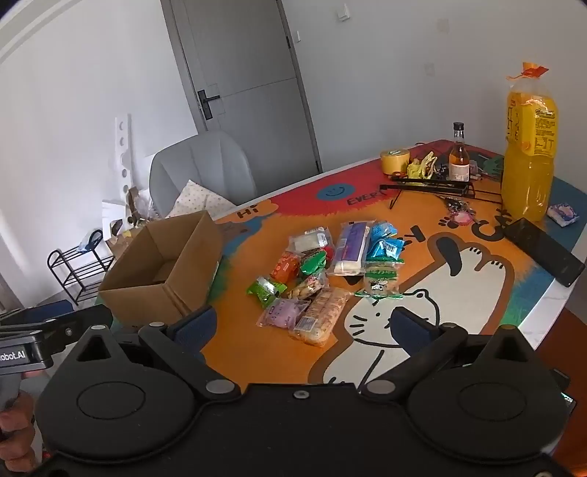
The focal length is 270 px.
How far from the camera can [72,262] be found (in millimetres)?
1781

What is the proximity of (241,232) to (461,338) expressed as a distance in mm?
553

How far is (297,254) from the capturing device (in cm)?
43.2

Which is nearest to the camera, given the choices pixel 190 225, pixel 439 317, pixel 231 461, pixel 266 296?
pixel 231 461

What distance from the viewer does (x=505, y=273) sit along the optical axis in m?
0.32

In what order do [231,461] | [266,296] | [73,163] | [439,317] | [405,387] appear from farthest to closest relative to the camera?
[73,163] > [266,296] > [439,317] > [405,387] > [231,461]

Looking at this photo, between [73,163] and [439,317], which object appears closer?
[439,317]

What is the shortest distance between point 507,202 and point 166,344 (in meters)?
0.58

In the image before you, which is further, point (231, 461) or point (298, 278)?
point (298, 278)

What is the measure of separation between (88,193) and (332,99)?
1.92m

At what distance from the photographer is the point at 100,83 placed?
4.273 feet

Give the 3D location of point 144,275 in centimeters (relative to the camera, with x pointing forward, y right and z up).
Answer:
(46.9, -30.6, -6.4)

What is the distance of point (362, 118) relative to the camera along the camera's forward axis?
1382 millimetres

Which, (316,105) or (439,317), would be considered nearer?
(439,317)

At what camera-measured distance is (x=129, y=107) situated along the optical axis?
1.50m

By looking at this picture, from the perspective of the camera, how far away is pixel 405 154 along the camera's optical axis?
2.084ft

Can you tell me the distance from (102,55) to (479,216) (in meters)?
2.31

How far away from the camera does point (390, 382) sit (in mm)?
57

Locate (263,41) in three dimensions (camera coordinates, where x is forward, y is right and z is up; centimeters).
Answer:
(163.0, -28.8, 149.6)

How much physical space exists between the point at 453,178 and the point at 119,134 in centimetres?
201.7

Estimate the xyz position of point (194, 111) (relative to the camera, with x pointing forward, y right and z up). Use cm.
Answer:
(171.7, -77.3, 94.5)

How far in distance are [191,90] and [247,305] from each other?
1.85 meters

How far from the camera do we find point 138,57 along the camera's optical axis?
1345mm
